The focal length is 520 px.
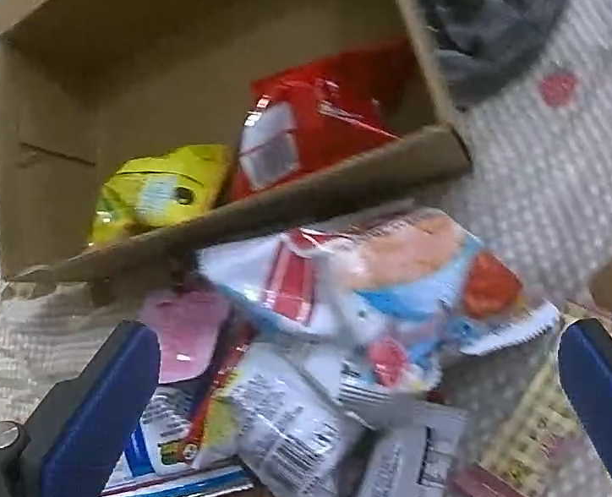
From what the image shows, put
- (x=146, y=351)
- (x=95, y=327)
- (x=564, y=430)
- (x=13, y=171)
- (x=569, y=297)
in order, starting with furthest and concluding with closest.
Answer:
(x=95, y=327) → (x=13, y=171) → (x=569, y=297) → (x=564, y=430) → (x=146, y=351)

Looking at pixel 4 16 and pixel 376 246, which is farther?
pixel 4 16

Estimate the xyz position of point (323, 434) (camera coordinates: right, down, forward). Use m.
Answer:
(0.006, 0.074, 0.200)

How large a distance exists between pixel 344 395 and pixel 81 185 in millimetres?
285

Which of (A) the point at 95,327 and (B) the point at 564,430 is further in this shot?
(A) the point at 95,327

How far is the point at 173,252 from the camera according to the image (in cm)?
30.0

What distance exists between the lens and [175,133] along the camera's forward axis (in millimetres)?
365

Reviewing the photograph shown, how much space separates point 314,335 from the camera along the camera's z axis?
200 mm

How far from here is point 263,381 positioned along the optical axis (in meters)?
0.211

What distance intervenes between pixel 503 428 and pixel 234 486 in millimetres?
124

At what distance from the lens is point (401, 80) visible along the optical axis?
292mm

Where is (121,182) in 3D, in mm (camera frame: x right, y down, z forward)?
(-113, -38, 303)

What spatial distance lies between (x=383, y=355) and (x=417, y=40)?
4.94 inches

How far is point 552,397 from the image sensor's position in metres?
0.191

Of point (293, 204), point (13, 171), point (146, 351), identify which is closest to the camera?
point (146, 351)

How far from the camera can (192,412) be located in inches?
9.46

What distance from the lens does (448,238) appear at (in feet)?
0.653

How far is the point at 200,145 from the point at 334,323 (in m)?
0.177

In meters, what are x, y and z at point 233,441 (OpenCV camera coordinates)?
(-0.032, 0.083, 0.212)

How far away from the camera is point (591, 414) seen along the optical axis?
0.089 metres

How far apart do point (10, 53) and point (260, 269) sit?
280mm

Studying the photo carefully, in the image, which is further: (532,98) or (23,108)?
(23,108)

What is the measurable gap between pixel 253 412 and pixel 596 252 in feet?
0.534
